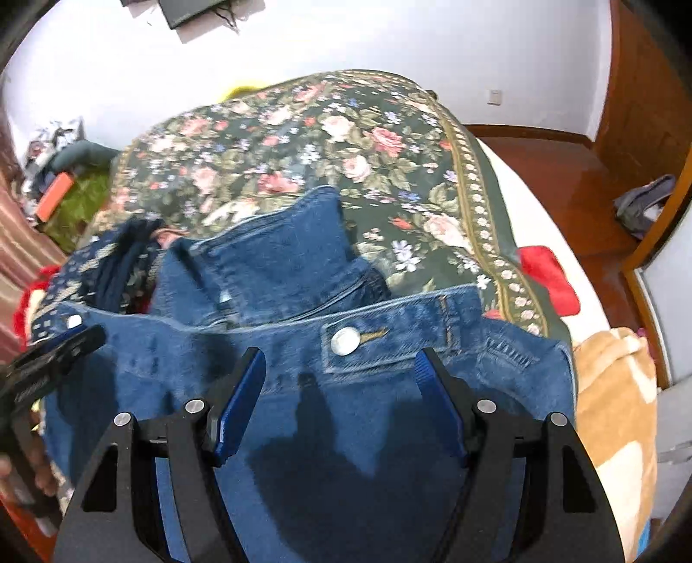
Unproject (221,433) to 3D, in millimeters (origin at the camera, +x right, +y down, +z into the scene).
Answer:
(-34, 42, 63)

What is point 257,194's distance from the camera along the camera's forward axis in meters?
0.314

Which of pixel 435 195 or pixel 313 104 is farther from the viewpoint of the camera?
pixel 313 104

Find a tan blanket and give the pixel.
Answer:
(614, 399)

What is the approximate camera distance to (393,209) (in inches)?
10.48

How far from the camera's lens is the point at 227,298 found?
187 mm

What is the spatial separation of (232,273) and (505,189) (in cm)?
36.2

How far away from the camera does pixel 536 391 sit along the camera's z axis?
11.9 cm

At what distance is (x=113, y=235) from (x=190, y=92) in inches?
45.92

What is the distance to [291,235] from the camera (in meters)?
0.191

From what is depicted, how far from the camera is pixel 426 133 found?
34.6cm

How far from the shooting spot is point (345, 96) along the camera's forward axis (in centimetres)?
35.9

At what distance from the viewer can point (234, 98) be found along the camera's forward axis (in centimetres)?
48.0

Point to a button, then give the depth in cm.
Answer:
(345,340), 15.2 cm

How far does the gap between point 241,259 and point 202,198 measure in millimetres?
299

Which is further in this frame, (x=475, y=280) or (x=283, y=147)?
(x=283, y=147)

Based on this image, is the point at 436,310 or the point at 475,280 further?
the point at 475,280

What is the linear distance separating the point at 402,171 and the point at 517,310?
23.5 cm

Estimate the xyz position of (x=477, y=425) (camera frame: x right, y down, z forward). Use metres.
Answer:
(0.043, 0.043, 0.066)
